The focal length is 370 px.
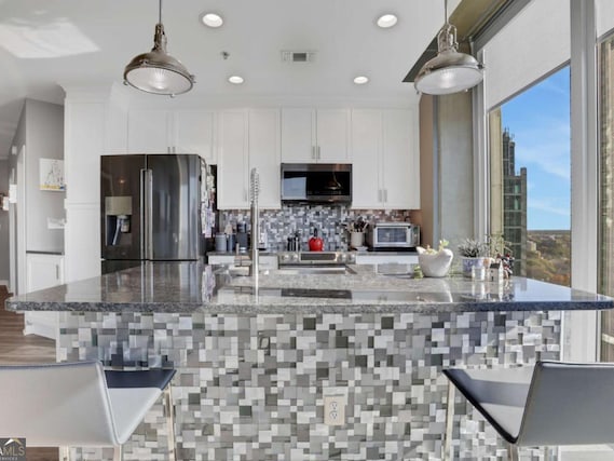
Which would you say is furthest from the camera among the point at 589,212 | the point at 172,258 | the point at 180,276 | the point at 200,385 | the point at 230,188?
the point at 230,188

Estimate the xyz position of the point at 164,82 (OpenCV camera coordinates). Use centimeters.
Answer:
(-74, -77, 192)

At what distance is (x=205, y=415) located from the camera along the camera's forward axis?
1490 mm

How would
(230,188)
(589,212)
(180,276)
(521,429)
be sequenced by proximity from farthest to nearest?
(230,188), (589,212), (180,276), (521,429)

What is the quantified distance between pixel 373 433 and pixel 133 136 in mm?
3750

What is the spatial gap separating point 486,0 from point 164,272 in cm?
305

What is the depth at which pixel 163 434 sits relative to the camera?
4.94 ft

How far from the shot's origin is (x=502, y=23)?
2960mm

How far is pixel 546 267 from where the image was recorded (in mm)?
2603

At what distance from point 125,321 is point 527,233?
275cm

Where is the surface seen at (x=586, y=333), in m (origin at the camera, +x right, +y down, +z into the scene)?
(1.65, 0.60, 2.21)

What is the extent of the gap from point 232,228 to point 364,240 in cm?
151

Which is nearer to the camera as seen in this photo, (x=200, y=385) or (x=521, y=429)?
(x=521, y=429)

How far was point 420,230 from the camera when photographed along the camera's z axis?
3997mm

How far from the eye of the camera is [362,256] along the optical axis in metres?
3.76

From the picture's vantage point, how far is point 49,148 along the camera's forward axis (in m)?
4.29

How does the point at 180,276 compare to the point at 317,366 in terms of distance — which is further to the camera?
the point at 180,276

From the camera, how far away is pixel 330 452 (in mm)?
1519

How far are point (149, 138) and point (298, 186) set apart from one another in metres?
1.70

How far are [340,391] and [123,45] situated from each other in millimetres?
3065

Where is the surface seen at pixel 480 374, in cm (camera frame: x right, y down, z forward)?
(62, 51, 133)

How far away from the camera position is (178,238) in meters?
3.41

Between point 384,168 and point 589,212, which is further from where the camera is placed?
point 384,168
